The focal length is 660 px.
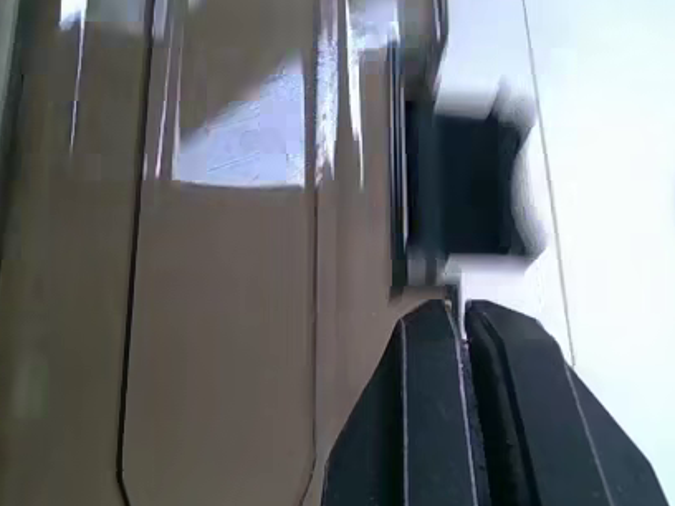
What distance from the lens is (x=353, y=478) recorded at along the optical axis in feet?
0.207

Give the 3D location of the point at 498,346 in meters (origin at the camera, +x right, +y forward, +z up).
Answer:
(0.019, 0.074, -0.011)

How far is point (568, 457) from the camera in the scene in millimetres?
61

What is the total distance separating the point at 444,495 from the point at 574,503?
12 millimetres

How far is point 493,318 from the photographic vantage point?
80 millimetres

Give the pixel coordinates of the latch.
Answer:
[465,204]

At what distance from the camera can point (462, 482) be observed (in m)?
0.059

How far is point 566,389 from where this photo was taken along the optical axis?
0.232 ft

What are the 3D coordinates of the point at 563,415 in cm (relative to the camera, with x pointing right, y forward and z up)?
(2.3, 6.6, -1.7)

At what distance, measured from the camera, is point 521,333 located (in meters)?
0.078

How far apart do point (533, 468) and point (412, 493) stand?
0.012 meters

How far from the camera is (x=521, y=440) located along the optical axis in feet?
0.202

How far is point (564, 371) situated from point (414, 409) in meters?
0.020

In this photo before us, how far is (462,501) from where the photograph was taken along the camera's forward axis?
0.188ft
